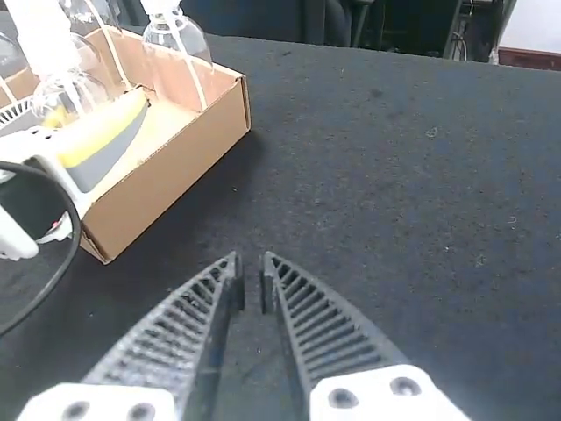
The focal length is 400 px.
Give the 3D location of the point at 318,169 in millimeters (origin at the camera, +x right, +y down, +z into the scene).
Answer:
(30, -25, 275)

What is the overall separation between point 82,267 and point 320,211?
0.150 m

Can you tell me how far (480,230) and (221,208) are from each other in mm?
160

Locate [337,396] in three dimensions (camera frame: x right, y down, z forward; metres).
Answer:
(0.012, 0.037, 0.078)

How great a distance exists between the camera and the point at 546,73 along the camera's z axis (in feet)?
1.050

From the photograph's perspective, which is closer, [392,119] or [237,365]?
[237,365]

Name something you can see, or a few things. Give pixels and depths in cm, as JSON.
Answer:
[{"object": "box", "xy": [175, 167], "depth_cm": 25.8}]

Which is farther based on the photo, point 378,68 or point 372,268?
point 378,68

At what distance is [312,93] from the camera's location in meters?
0.326

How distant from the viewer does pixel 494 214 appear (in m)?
0.244

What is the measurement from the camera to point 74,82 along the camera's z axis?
211 millimetres

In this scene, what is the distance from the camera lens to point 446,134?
0.940ft

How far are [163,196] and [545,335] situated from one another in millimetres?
229

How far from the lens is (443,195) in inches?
10.04

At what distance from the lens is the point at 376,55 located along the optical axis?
0.351 meters

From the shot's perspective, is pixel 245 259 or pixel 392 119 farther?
pixel 392 119

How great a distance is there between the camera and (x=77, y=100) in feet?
0.688

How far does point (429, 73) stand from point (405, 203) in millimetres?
140
